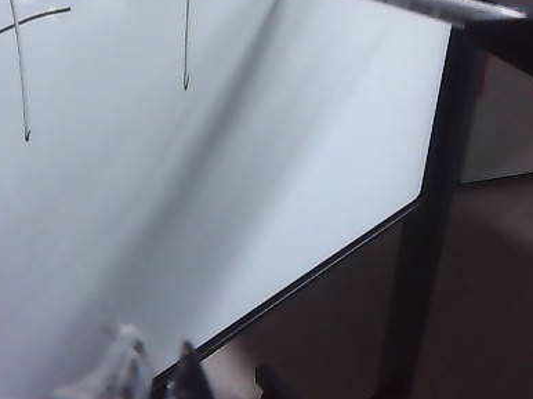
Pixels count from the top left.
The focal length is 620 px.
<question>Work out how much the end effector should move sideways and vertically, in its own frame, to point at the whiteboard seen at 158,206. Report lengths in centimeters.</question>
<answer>left by 3.2 cm and down by 15.8 cm</answer>
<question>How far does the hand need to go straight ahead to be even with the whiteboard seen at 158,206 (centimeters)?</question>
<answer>24.6 cm</answer>
